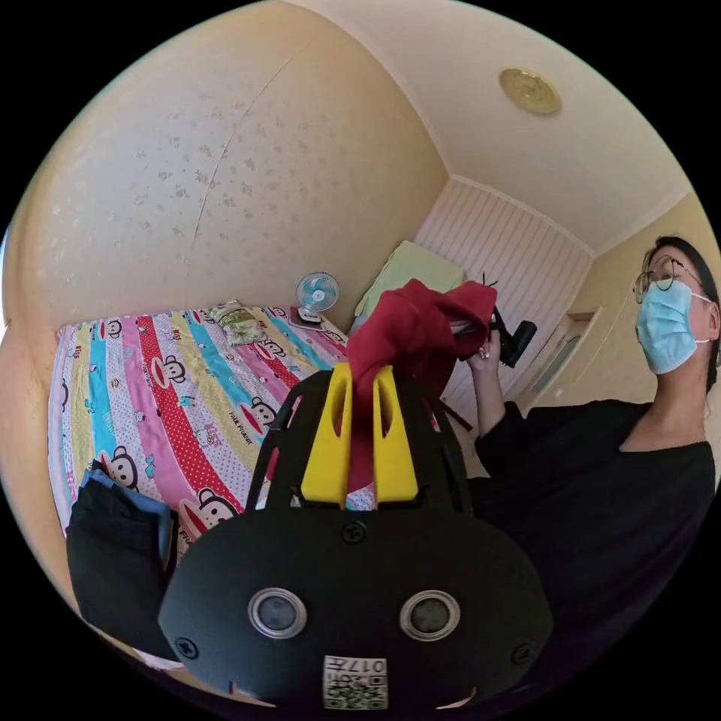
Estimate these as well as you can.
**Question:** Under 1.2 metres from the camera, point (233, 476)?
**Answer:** Yes.

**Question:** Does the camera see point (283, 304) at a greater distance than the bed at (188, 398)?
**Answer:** Yes.

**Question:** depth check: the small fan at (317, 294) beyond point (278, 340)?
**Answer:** Yes.

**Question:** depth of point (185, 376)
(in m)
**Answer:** 0.77

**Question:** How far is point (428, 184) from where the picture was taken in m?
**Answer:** 2.08

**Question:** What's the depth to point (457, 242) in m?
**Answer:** 2.43

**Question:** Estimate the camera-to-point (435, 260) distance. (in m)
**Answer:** 2.32

